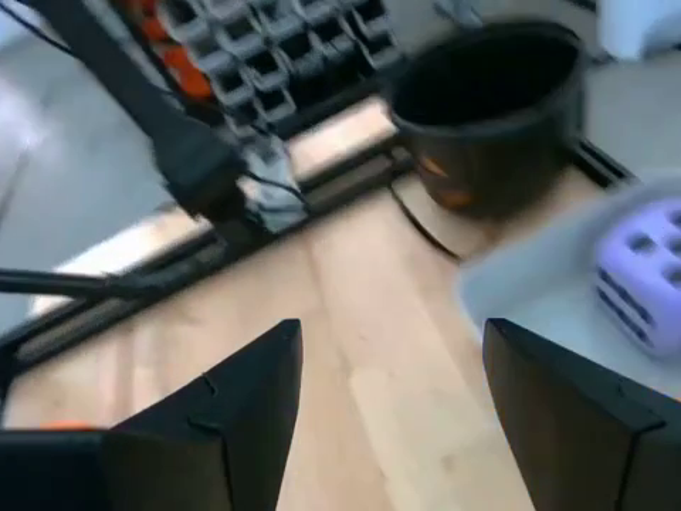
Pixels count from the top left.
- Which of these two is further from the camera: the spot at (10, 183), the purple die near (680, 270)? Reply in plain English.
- The spot at (10, 183) is further away.
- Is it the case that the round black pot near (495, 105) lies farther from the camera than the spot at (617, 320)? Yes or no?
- Yes
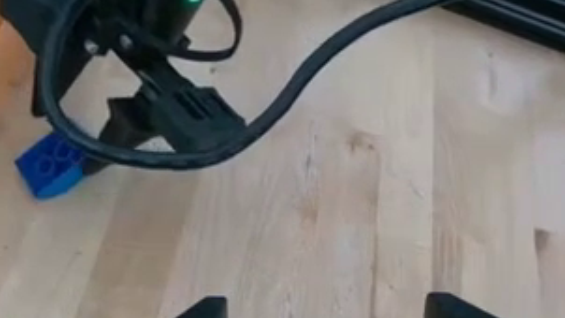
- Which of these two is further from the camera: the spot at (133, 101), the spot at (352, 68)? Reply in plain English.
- The spot at (352, 68) is further away.
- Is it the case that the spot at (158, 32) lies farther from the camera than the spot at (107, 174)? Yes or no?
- No
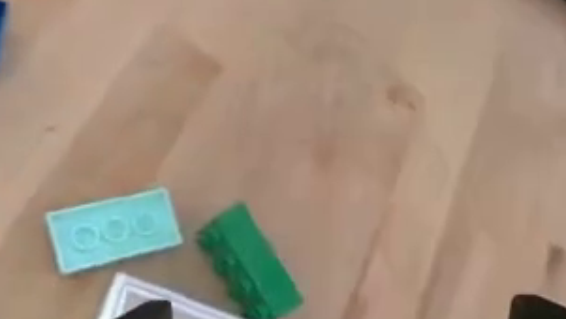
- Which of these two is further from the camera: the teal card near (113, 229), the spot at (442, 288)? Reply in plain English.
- The spot at (442, 288) is further away.
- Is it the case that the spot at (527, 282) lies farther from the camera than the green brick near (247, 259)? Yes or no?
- Yes
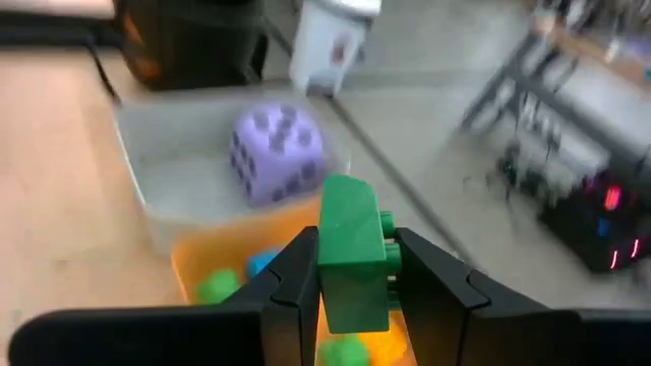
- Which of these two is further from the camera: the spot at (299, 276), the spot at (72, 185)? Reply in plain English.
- The spot at (72, 185) is further away.
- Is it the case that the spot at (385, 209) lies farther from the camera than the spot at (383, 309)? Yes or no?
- Yes
